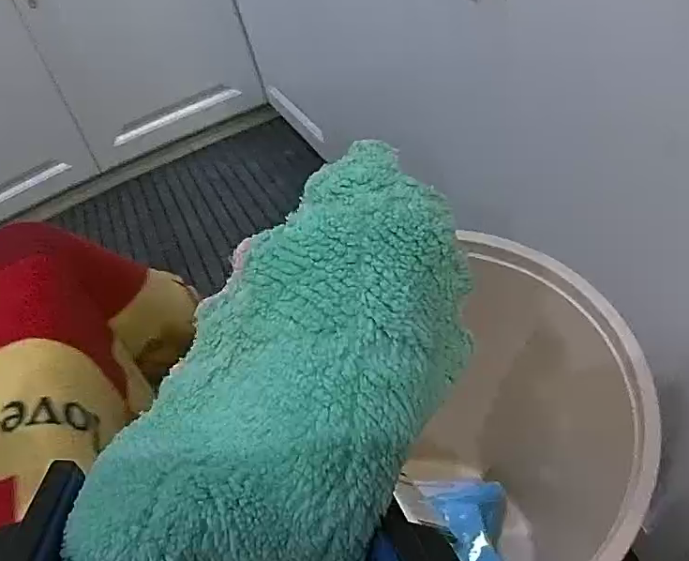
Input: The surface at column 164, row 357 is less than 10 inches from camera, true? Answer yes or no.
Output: No.
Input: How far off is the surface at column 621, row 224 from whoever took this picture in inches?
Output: It's 17 inches away.
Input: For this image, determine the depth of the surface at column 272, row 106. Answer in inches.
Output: The surface at column 272, row 106 sits about 57 inches away.
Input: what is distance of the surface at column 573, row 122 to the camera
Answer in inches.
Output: 17 inches from the camera.
